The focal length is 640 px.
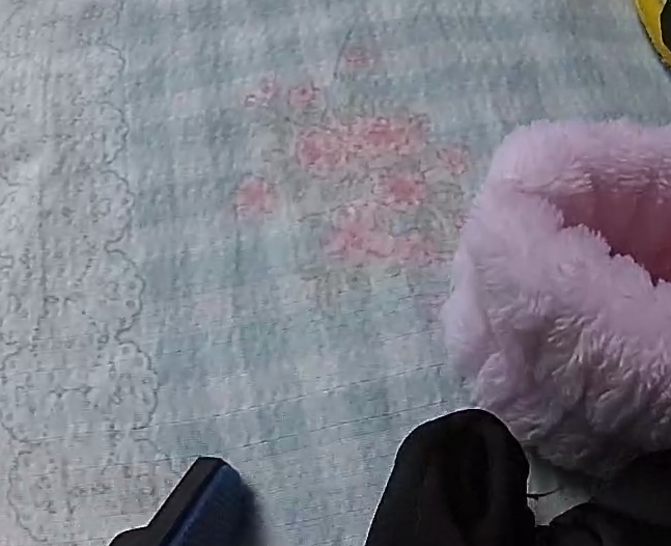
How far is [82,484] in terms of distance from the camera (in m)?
0.116

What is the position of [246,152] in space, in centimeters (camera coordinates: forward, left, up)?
(14.2, 2.1, 2.7)

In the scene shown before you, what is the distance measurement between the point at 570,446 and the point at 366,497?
4.0 centimetres

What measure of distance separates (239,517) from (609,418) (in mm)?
69

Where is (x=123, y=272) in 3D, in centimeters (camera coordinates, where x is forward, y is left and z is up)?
(13.3, 4.6, 0.0)

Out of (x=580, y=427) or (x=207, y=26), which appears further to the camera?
(x=207, y=26)

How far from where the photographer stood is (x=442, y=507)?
0.272 feet

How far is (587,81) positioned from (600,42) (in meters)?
0.016

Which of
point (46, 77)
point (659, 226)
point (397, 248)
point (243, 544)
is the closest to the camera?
point (659, 226)

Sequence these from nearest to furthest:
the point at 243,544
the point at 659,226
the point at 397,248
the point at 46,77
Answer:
1. the point at 659,226
2. the point at 243,544
3. the point at 397,248
4. the point at 46,77

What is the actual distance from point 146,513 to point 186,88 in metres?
0.096

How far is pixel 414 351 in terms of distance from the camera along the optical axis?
12.3cm

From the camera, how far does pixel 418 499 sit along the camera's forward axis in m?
0.084

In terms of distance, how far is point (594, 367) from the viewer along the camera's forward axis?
0.245ft

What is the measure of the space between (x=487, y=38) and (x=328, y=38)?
4.0 cm

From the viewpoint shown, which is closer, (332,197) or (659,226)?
(659,226)

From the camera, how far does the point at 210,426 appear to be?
0.392ft

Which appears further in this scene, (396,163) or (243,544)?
(396,163)

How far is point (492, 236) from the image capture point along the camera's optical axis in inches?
3.23

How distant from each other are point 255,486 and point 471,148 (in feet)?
0.280

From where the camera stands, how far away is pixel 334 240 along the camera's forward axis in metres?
0.133

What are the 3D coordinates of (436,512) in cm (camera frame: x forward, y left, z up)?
(8.2, -1.3, -3.3)

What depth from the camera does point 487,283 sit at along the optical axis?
84mm
